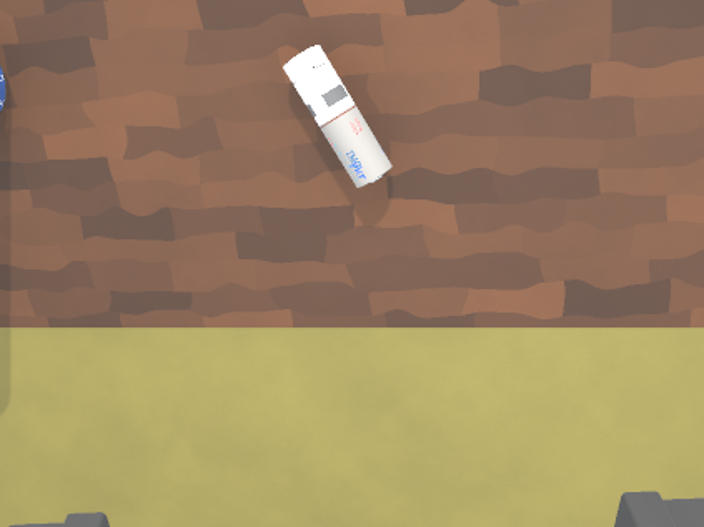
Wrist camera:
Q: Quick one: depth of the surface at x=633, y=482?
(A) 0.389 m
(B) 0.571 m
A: (A)
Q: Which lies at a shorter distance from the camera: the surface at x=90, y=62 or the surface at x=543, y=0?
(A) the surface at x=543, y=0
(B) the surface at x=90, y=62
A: (A)
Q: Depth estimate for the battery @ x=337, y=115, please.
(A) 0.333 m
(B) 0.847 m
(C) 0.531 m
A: (A)
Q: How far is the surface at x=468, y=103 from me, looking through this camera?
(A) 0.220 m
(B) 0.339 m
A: (B)
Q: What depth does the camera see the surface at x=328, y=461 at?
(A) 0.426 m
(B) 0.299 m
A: (A)
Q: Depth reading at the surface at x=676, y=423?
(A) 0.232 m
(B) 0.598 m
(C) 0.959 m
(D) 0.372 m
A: (D)
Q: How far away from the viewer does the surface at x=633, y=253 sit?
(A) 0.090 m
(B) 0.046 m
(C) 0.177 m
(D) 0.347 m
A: (D)
